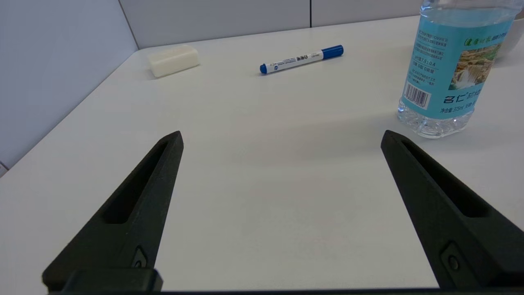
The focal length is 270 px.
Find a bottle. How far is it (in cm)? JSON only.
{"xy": [450, 70], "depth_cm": 21.6}
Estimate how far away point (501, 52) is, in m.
0.35
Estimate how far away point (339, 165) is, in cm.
24.8
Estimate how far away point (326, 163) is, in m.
0.25
